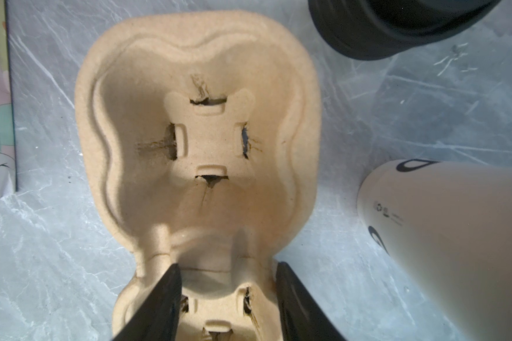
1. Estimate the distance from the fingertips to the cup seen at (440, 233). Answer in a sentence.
It measures 3.9 in.
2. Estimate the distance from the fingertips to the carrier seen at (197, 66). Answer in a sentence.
It measures 3.5 in.
